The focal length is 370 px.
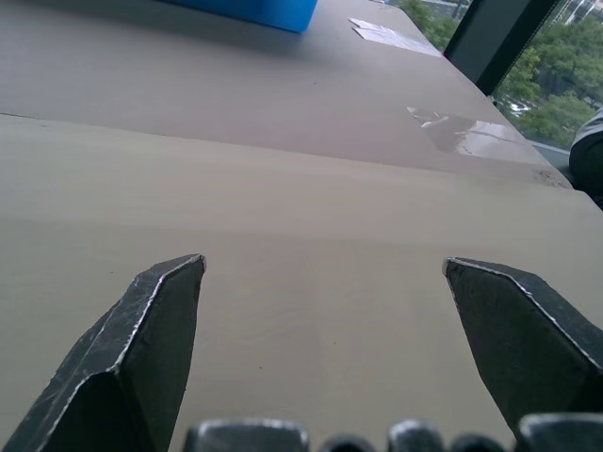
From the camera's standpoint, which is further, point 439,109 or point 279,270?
point 439,109

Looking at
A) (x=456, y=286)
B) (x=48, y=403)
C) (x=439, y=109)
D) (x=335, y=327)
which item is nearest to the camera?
(x=48, y=403)

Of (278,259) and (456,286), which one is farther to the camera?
(278,259)

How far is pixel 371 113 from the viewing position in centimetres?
28.9

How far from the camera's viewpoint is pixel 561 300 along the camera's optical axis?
71mm

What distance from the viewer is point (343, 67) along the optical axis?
34.1 centimetres

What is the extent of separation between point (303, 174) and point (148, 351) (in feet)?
0.49

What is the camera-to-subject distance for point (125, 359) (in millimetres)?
58

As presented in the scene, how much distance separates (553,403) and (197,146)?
0.575 ft

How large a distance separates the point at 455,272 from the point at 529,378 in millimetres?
36

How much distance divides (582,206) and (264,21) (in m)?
0.30

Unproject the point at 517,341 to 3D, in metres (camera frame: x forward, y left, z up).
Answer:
(0.072, -0.043, -0.023)

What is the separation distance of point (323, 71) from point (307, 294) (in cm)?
23.7

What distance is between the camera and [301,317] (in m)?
0.14

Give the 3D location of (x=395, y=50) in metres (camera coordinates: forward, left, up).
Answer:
(0.427, -0.113, 0.203)

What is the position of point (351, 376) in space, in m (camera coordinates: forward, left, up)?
(0.127, -0.019, -0.052)

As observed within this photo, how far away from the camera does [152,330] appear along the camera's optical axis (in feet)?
0.22

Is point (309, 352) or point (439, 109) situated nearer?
point (309, 352)

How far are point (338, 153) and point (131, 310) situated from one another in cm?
18.2

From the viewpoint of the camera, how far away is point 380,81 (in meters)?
0.34

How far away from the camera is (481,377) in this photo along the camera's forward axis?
0.08 m

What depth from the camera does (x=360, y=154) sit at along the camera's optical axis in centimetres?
23.8

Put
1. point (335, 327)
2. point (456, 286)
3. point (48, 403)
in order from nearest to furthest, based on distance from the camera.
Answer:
point (48, 403), point (456, 286), point (335, 327)
